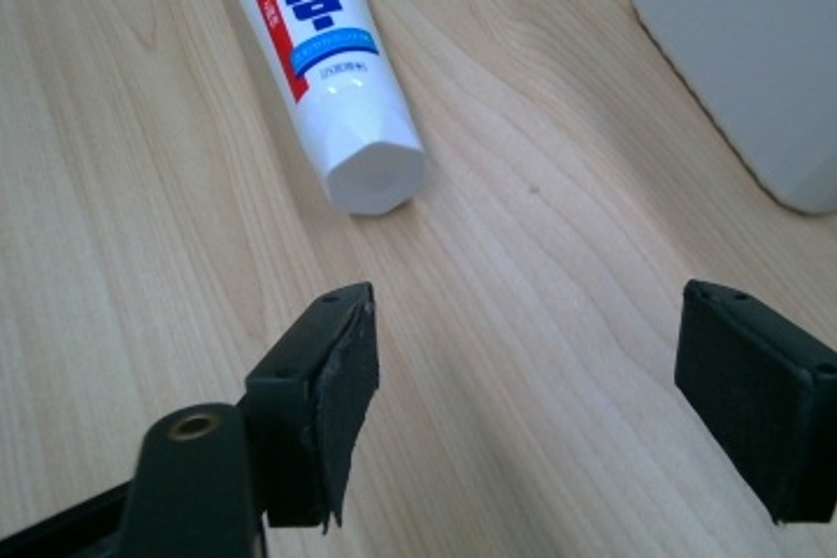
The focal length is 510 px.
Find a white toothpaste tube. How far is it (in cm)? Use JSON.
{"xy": [317, 33], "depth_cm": 17.6}
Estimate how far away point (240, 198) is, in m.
0.19
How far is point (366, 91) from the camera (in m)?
0.17
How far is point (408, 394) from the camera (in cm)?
16.3
